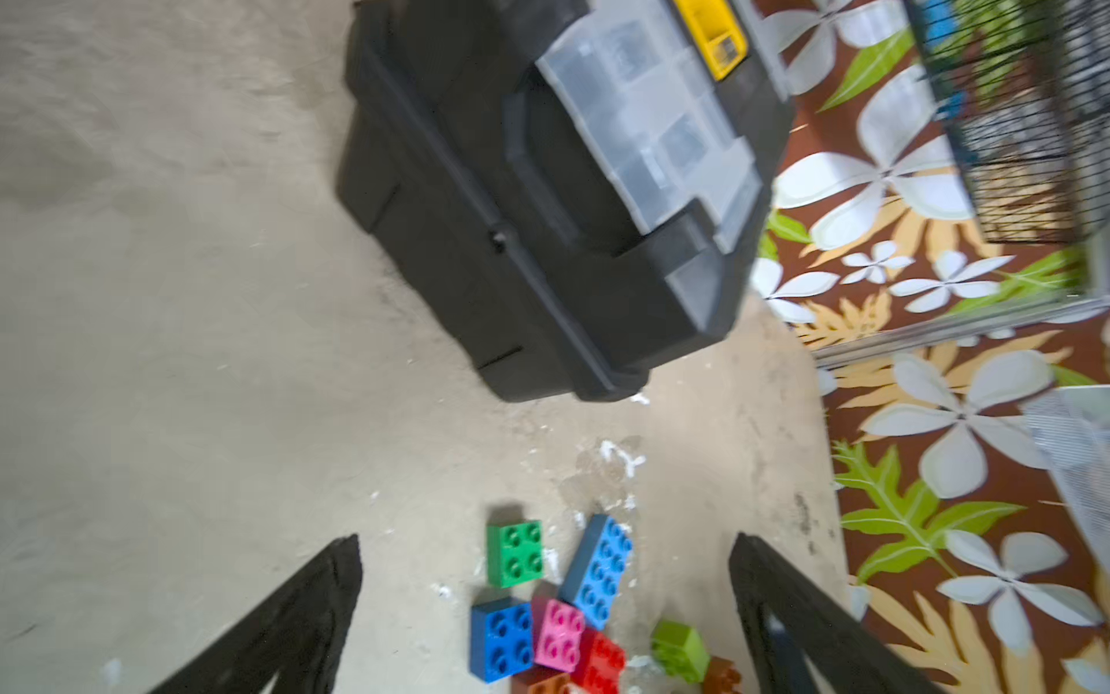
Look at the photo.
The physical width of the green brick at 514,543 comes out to 3.5cm.
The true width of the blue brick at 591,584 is 3.8cm.
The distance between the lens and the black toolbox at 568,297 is 18.5cm.
